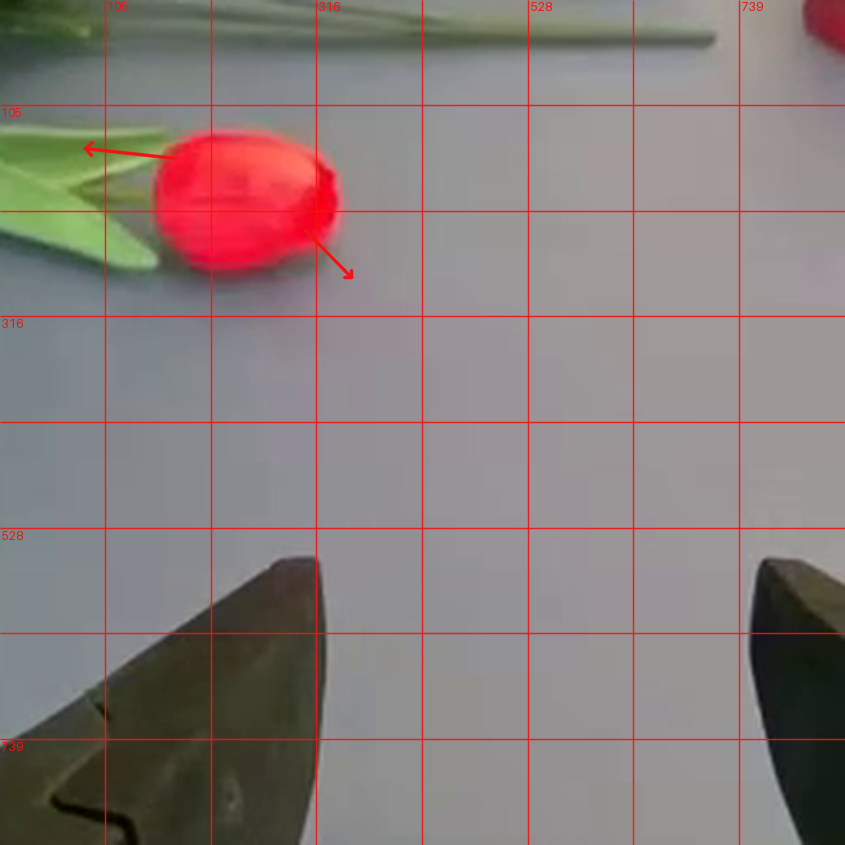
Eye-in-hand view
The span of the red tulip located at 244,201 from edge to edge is 5 centimeters.
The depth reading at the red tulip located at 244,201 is 26 centimeters.
